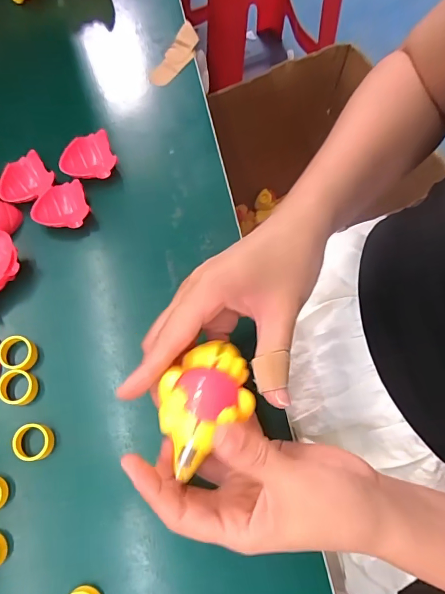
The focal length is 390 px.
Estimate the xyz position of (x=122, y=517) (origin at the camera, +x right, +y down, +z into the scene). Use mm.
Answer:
(-68, 151, 242)

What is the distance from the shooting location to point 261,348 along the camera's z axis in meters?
0.21

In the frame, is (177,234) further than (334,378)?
No

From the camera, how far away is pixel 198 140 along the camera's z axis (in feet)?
1.14

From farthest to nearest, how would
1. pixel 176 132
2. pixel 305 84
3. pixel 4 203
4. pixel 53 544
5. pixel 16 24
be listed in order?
1. pixel 305 84
2. pixel 16 24
3. pixel 176 132
4. pixel 4 203
5. pixel 53 544

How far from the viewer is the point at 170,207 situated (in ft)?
1.06

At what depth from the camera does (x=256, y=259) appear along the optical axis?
0.22 metres

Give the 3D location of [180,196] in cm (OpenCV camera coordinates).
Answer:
(-3.6, -7.8, 32.7)

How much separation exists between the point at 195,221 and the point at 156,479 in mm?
203

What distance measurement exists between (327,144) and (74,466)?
0.960ft

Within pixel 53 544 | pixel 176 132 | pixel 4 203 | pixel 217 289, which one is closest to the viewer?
pixel 217 289

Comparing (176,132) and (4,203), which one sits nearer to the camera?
(4,203)

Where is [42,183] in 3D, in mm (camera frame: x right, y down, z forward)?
(-152, -92, 327)

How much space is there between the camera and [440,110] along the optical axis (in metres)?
0.32

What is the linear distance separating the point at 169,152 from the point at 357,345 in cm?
23.1

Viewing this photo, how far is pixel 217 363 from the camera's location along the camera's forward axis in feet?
0.70

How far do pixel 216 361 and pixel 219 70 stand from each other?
64.98 inches

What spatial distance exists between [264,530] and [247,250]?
5.89 inches

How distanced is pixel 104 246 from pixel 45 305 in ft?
0.22

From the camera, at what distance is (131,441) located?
260 millimetres

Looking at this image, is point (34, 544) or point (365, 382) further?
point (365, 382)

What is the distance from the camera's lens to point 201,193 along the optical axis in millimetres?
329

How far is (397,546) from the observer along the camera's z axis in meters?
0.20
